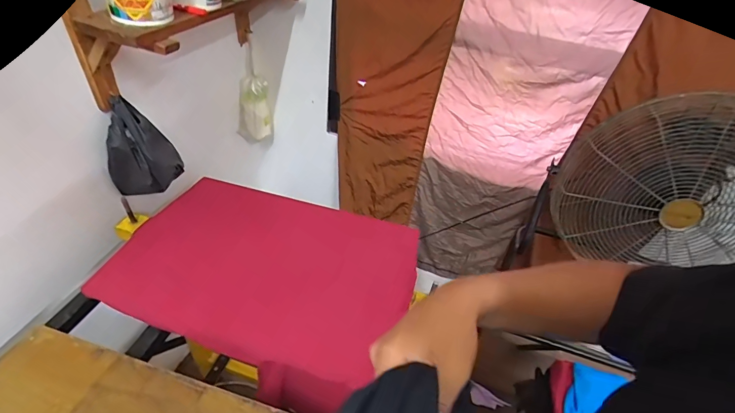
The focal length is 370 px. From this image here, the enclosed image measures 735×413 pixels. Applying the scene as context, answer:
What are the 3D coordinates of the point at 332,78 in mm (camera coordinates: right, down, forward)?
(-121, -440, 1290)

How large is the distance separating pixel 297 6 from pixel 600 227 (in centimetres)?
105.9

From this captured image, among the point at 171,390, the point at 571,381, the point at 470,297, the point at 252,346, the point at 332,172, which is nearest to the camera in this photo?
the point at 470,297

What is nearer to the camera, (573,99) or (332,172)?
(573,99)

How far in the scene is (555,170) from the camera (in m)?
0.936

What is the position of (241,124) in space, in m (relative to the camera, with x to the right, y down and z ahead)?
(-0.466, -0.304, 1.383)

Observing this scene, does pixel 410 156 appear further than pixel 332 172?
No

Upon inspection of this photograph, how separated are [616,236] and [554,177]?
202 mm

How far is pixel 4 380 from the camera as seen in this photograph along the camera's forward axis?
1.965 feet

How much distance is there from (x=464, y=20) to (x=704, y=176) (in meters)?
0.667

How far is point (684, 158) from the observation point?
804mm

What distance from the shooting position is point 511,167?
1264 millimetres

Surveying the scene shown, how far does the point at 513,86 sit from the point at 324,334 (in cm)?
86.8

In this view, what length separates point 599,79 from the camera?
111.1 cm

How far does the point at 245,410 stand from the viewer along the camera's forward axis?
598 mm

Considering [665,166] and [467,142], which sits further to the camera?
[467,142]

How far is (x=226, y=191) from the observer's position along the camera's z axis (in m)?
0.940

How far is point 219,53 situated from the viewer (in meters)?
1.233

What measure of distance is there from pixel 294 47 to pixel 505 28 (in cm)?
66.9

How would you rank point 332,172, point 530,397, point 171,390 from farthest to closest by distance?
point 332,172, point 530,397, point 171,390

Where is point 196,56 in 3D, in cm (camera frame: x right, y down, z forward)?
(-55.7, -48.8, 121.9)

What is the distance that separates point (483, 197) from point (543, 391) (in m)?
0.634

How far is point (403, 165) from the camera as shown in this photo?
1.386 m
